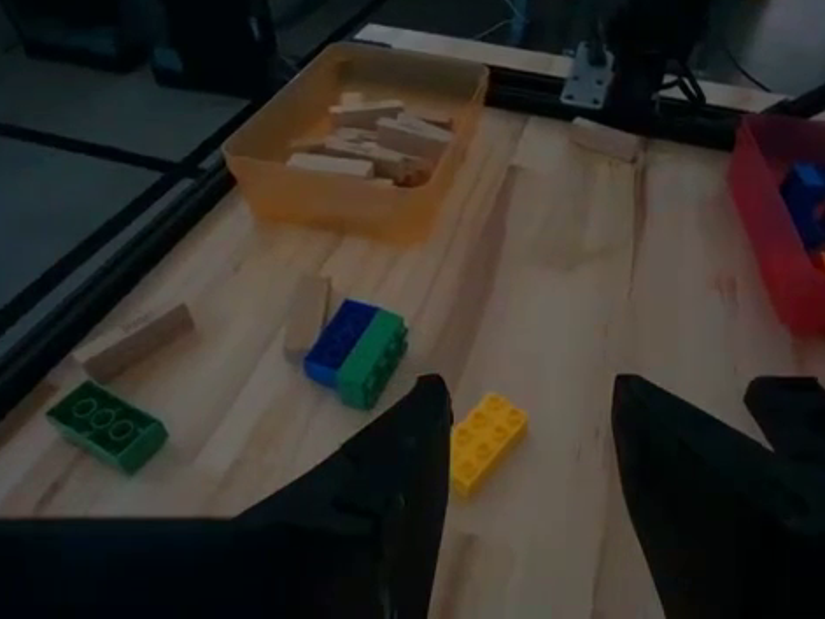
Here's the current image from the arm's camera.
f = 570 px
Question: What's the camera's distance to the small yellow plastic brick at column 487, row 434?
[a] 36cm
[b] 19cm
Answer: [a]

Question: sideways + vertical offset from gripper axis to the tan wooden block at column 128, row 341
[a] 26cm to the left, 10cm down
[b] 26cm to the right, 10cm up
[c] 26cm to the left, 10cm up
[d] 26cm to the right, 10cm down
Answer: [a]

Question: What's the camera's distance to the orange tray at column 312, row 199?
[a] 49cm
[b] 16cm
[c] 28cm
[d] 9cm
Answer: [a]

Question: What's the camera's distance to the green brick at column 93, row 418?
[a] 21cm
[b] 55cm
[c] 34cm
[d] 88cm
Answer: [c]

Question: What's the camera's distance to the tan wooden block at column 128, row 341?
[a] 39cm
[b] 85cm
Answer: [a]

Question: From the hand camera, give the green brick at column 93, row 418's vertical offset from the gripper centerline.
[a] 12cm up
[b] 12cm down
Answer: [b]

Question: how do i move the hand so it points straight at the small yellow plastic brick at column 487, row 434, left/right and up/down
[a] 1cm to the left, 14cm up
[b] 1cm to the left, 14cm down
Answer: [b]

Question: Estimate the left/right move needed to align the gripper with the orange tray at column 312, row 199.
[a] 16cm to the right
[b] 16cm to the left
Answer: [b]

